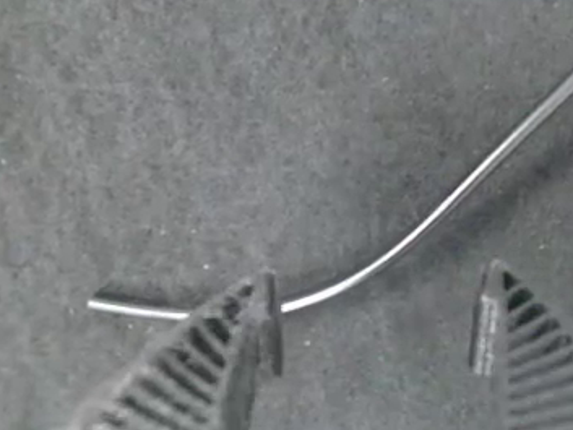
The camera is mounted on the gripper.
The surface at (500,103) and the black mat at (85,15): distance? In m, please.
0.089

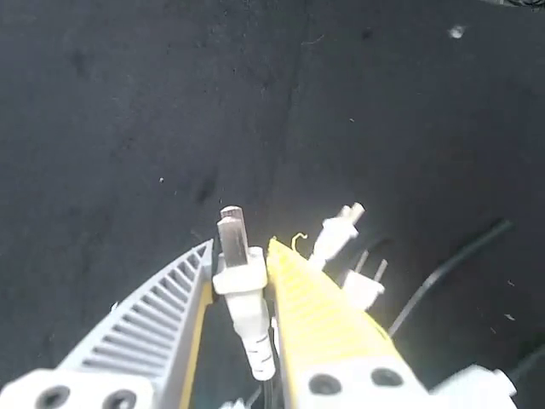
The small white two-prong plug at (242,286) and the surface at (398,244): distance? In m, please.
0.138

